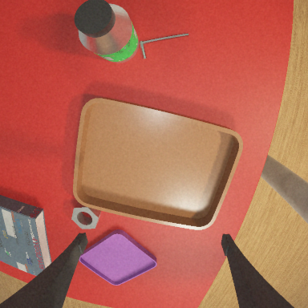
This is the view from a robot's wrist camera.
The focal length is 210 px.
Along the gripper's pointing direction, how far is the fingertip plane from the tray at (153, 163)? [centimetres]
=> 13.8 centimeters
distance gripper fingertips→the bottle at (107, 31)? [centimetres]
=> 16.1 centimeters
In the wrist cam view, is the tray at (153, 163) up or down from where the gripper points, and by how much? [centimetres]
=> Up 0.7 centimeters
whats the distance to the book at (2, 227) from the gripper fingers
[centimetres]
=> 31.7 centimeters
